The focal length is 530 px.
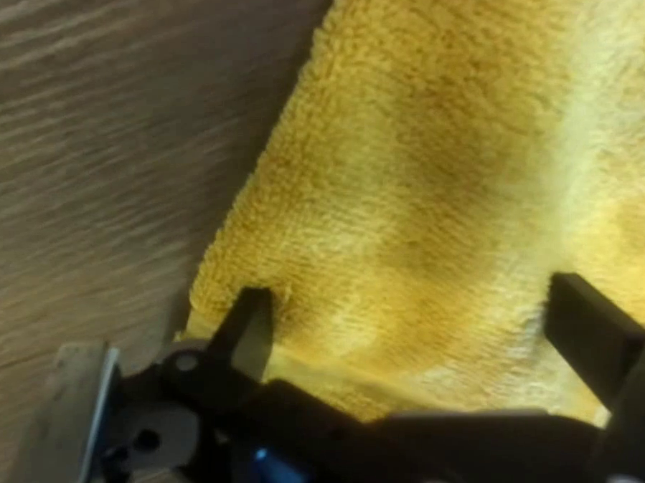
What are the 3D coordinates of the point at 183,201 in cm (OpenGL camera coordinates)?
(-3.7, 1.1, -13.9)

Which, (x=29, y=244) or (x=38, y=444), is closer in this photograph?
(x=38, y=444)

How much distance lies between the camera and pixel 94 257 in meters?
0.142

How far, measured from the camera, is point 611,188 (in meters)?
0.155

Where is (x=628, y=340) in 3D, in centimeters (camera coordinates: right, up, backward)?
(6.9, -2.2, -11.9)

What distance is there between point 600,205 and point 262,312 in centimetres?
10.4

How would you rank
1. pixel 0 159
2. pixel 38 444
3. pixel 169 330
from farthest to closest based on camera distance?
pixel 169 330 → pixel 0 159 → pixel 38 444

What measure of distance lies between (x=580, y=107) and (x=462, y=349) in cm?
7.8

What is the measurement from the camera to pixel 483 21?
0.128 m

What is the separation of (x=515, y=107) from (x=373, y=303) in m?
0.067

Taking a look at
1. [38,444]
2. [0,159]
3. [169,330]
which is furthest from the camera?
[169,330]

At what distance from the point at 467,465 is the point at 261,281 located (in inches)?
3.26

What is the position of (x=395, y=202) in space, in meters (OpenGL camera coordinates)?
(0.020, 0.011, -0.146)

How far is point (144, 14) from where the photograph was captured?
0.117m

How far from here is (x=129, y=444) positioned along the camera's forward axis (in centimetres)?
9.5

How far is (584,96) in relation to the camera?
13.9 cm

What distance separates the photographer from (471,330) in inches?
6.31

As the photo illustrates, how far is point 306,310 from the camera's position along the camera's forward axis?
0.153 m

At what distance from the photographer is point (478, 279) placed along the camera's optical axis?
0.507 ft

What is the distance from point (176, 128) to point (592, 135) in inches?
4.41

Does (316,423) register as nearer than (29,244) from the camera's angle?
Yes

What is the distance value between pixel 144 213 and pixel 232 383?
0.059 m

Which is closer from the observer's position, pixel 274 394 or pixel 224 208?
pixel 274 394
